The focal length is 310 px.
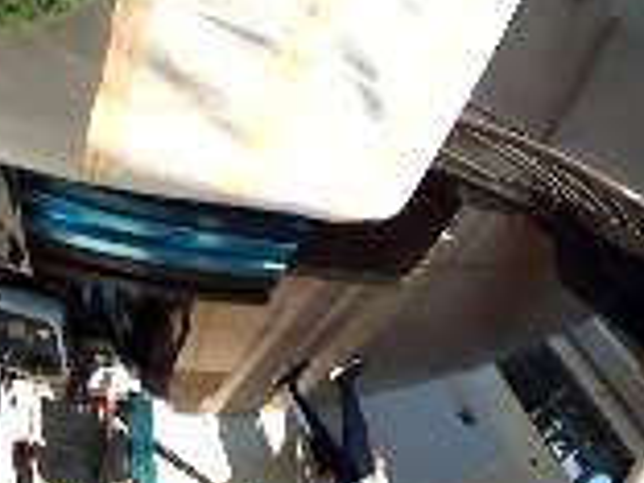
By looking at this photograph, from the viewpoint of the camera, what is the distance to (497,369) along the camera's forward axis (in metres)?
4.238

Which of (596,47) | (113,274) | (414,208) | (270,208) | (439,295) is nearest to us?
(270,208)

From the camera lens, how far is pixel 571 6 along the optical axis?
0.768m

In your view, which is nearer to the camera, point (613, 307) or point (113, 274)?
point (113, 274)

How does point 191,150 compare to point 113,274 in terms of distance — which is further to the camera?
point 113,274

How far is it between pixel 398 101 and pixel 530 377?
228.42 inches

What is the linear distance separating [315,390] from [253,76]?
2.802 meters

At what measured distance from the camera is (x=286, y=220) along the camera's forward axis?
9.99 inches

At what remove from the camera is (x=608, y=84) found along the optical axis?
3.096 feet

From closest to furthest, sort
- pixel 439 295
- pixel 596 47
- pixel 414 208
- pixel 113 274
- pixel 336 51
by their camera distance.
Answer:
pixel 336 51, pixel 113 274, pixel 414 208, pixel 596 47, pixel 439 295

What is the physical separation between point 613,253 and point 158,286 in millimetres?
1735

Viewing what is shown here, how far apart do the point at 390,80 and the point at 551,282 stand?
345.6cm

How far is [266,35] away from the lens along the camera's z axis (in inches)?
3.77

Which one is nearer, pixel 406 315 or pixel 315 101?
pixel 315 101

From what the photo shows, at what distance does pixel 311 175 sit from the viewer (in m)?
0.147

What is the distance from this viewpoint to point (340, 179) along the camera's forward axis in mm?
153

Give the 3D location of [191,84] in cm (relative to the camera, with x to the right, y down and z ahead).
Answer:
(-5.1, -5.5, 10.3)

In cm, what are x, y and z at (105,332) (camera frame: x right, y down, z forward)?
(-29.2, 14.1, 38.6)

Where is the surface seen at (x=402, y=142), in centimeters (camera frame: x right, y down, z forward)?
(4.0, -4.8, 14.7)

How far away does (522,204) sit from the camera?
39.7 cm

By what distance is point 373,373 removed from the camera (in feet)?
8.723

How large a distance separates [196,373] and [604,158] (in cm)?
251.9

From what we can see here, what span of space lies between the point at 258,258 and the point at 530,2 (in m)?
1.265
